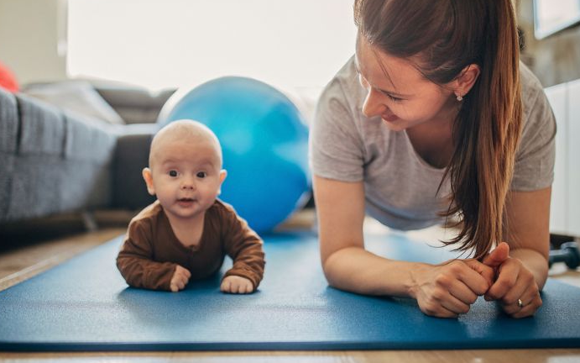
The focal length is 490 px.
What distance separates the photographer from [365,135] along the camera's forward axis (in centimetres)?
100

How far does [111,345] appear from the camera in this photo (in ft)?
2.24

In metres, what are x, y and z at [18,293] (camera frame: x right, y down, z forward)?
(-0.55, 0.23, 1.01)

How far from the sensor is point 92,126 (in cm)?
227

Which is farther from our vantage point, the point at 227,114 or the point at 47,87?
the point at 47,87

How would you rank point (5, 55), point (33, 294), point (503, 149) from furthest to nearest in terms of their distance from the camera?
point (5, 55)
point (33, 294)
point (503, 149)

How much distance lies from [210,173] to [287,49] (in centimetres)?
356

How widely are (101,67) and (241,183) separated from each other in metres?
3.08

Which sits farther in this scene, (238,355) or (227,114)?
(227,114)

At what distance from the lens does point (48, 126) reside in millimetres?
1737

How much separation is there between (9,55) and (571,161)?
412 cm

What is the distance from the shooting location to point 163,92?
140 inches

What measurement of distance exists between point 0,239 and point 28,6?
9.14 feet

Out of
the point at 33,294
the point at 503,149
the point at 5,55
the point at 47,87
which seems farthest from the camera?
the point at 5,55

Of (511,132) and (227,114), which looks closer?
(511,132)

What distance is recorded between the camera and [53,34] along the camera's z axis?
13.4 feet

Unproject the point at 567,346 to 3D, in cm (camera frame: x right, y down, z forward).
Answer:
(40, 24, 71)

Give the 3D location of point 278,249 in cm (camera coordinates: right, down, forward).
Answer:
(-4, 24, 179)

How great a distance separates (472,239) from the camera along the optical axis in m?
0.88

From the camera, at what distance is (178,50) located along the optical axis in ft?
14.2

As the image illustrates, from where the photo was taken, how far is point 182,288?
1.06 meters

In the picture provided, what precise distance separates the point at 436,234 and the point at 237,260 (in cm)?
164

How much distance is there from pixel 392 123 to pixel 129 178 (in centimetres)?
207
